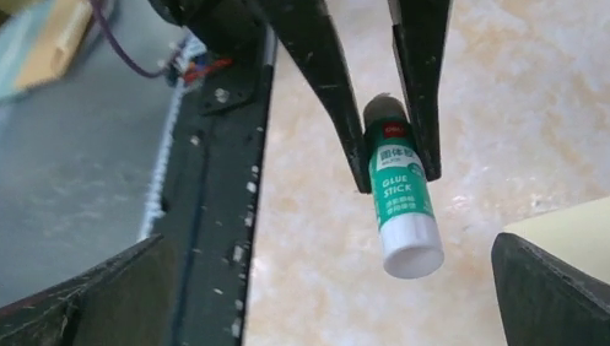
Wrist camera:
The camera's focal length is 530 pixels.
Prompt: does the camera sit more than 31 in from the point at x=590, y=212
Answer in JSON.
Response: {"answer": false}

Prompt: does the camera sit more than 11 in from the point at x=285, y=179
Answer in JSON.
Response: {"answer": true}

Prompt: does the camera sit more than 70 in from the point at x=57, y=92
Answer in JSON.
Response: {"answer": false}

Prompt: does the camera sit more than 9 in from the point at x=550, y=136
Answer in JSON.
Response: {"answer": true}

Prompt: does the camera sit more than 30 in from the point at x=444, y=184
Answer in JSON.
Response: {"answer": false}

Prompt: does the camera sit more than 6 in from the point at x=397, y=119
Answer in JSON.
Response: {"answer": true}

